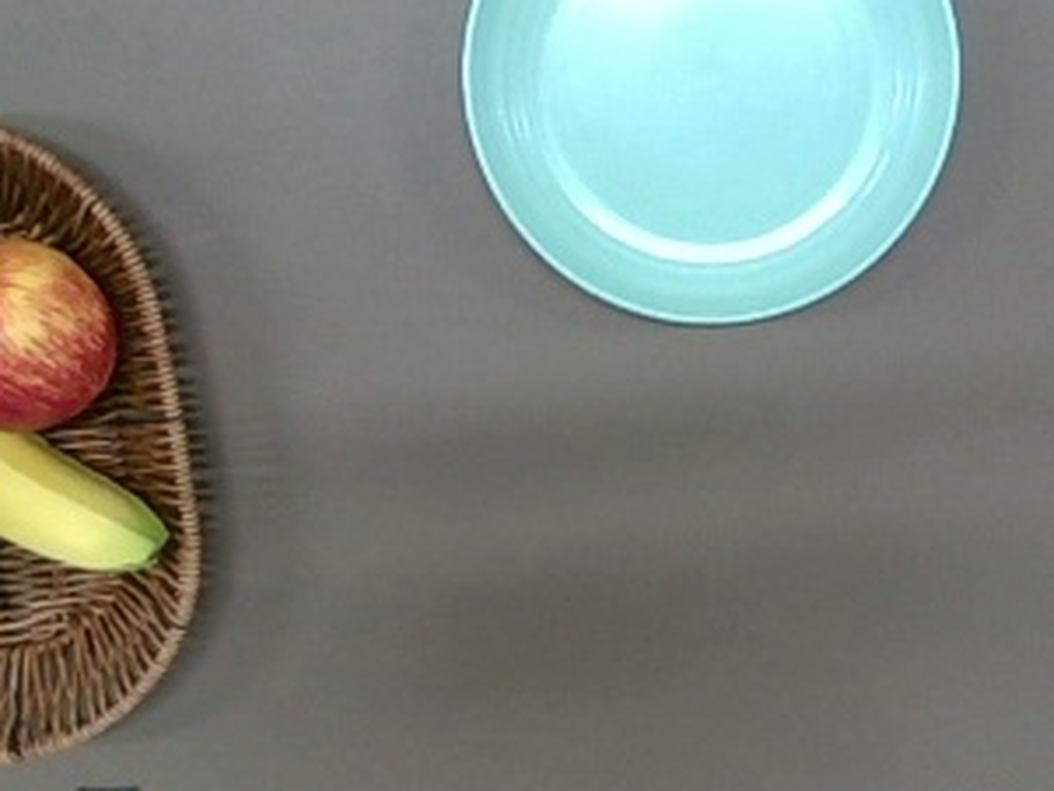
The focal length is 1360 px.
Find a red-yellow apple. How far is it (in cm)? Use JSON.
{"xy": [8, 337], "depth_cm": 52.3}
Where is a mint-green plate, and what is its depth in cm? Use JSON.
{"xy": [709, 40], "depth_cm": 55.9}
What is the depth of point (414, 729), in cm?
61.0
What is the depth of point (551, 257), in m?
0.552
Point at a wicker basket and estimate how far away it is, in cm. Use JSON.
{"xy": [78, 645], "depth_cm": 59.7}
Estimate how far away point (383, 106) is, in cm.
56.9
